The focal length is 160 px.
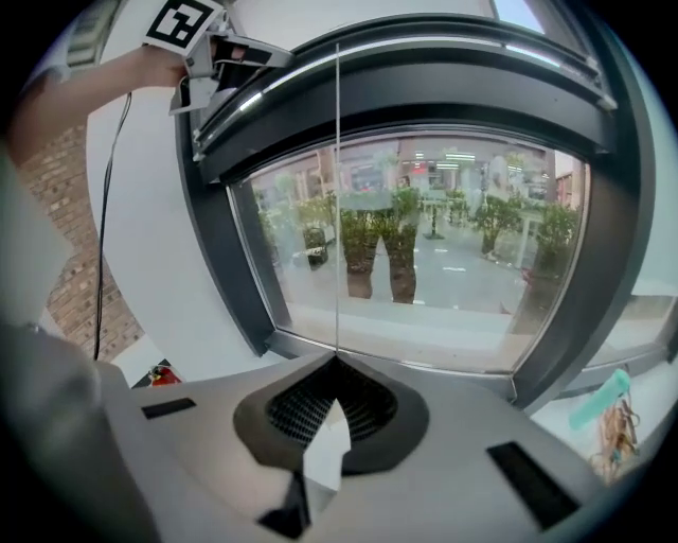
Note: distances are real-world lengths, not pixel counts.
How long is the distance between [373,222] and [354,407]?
1.019 ft

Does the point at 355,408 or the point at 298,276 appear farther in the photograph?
the point at 298,276

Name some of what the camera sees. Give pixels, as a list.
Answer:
- cord (337, 213)

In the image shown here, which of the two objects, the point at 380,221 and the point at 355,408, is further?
the point at 380,221

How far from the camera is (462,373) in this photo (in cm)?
34.7

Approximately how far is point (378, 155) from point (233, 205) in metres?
0.43

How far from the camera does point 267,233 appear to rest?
45.2 cm

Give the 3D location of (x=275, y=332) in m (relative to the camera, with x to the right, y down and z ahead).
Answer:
(-0.250, 0.240, 0.594)

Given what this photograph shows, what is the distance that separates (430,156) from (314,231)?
296mm

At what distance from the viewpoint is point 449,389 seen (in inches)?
13.08

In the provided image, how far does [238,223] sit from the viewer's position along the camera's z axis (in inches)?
17.69

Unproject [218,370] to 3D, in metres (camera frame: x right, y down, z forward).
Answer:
(-0.415, 0.341, 0.426)

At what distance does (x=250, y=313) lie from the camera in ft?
1.68

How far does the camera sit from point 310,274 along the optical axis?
1.476 feet

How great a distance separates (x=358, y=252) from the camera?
36.4cm

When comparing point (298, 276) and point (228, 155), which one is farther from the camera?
point (298, 276)

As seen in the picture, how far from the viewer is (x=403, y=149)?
0.23 m

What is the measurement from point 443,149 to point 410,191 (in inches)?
3.85
